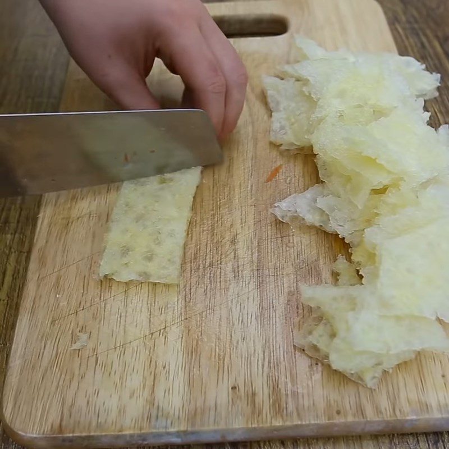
Can you estimate how wide the strip being cut actually is? Reply in plain English.
5.1cm wide.

nearer the camera? the cutting board handle hole or the strip being cut
Reply in plain English.
The closer one is the strip being cut.

Can you estimate how far the strip being cut seen at (150, 228) is from the cutting board handle hole seen at (252, 25)? Reply in plain English.
Straight line: 24.1cm.

